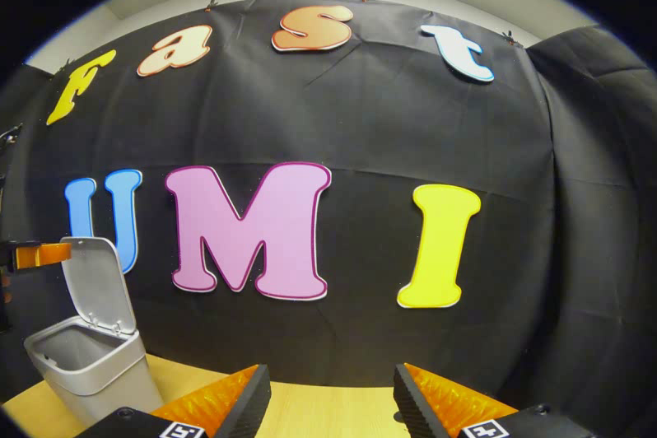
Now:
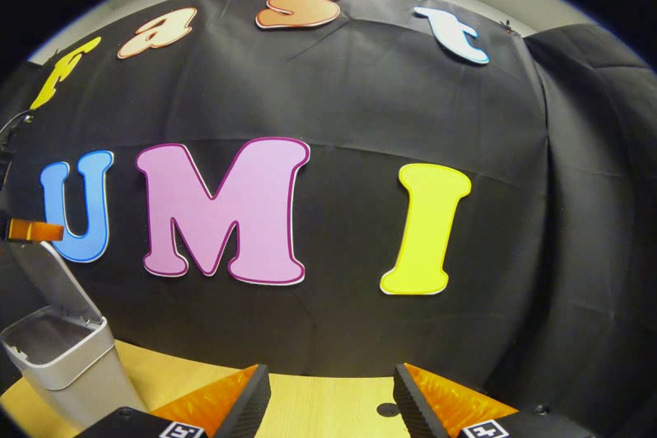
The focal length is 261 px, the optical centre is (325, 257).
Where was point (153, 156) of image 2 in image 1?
[182, 178]
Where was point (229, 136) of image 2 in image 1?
[255, 160]
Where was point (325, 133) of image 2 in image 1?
[344, 157]
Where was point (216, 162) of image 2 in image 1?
[243, 185]
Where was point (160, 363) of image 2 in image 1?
[183, 373]
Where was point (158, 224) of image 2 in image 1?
[188, 242]
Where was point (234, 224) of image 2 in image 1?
[261, 243]
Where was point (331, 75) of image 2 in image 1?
[347, 100]
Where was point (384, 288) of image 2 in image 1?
[400, 302]
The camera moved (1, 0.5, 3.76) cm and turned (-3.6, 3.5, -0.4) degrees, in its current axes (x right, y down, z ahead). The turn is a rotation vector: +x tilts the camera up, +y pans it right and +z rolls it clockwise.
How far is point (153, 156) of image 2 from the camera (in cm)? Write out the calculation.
Same point in image 1: (182, 178)
Lens distortion: too large to triangulate
Estimated depth ≈ 39.7 cm
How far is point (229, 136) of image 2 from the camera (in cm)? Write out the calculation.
Same point in image 1: (255, 160)
Lens distortion: too large to triangulate
Estimated depth ≈ 40.8 cm
